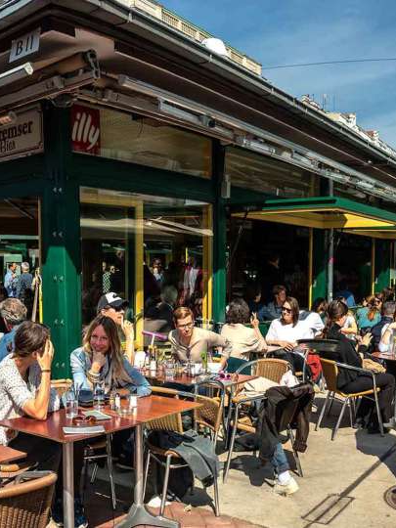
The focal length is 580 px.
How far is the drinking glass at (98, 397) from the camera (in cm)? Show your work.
Endpoints: (99, 381), (99, 409)
Actual size ≈ 19.1 cm
Size in the image = 409 - 381 = 28 px
Distance = focal length * actual size / size in the image = 580 * 19.1 / 28 = 395.6 cm
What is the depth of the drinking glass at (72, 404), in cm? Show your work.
Endpoints: (69, 390), (73, 418)
Actual size ≈ 18.6 cm
Size in the image = sqrt((73 - 69)^2 + (418 - 390)^2) = 28 px
Distance = focal length * actual size / size in the image = 580 * 18.6 / 28 = 385.3 cm
